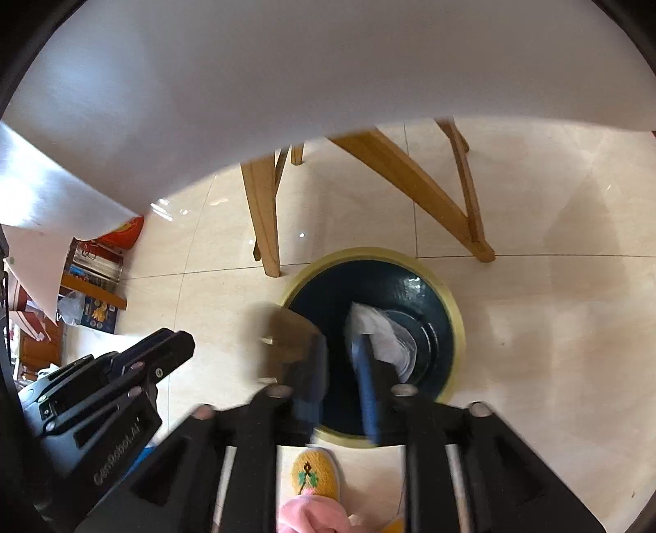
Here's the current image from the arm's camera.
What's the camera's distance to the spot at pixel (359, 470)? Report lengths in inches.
~17.8 in.
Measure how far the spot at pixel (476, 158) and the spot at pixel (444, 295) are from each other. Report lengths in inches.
~20.7 in.
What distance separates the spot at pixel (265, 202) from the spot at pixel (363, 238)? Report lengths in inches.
~12.4 in.
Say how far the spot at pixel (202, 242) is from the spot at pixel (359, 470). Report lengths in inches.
~34.2 in.
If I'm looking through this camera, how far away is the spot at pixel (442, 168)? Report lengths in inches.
~23.0 in.
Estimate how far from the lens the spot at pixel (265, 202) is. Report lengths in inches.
~13.1 in.
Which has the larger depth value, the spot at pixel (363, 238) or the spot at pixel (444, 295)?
The spot at pixel (363, 238).
